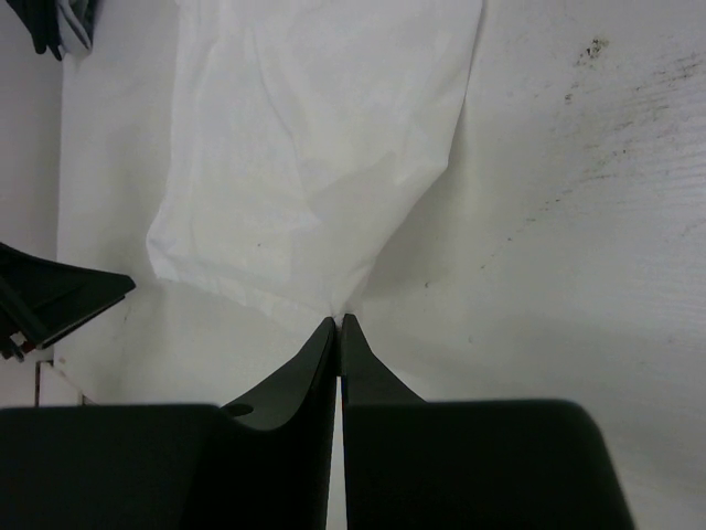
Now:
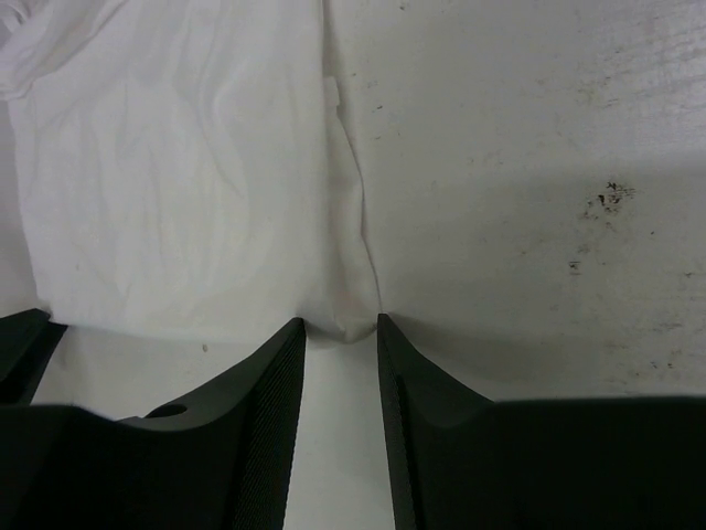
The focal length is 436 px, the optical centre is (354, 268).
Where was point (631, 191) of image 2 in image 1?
[606, 42]
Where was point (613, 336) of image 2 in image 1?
[590, 138]
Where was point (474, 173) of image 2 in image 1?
[509, 49]
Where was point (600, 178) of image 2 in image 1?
[588, 37]
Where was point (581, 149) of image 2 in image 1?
[578, 21]
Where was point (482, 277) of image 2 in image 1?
[507, 117]
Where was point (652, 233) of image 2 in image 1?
[617, 65]
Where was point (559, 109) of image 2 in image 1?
out of view
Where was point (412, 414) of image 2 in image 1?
on the gripper
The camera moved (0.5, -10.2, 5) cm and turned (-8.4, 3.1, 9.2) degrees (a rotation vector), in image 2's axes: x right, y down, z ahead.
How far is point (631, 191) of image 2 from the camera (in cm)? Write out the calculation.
In image 1: (606, 42)
Lens distortion: small
Without the rotation = (606, 42) rotated by (8.4, -3.1, -9.2) degrees = (552, -78)
Parallax in y = -78 - 191 = -269 px
Pixels from centre = -78 - 268 = -346 px
Depth = (focal length * move down - pixels from centre * move ahead) / parallax = (436 * (-10.2) - (-346) * 5) / (-269) = (-4447.2 - (-1730)) / (-269) = -2717.2 / (-269) = 10.1 cm
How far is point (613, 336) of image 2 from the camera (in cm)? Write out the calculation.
In image 1: (590, 138)
Lens distortion: small
Without the rotation = (590, 138) rotated by (8.4, -3.1, -9.2) degrees = (544, 33)
Parallax in y = 33 - 336 = -303 px
Pixels from centre = 33 - 268 = -235 px
Depth = (focal length * move down - pixels from centre * move ahead) / parallax = (436 * (-10.2) - (-235) * 5) / (-303) = (-4447.2 - (-1175)) / (-303) = -3272.2 / (-303) = 10.8 cm
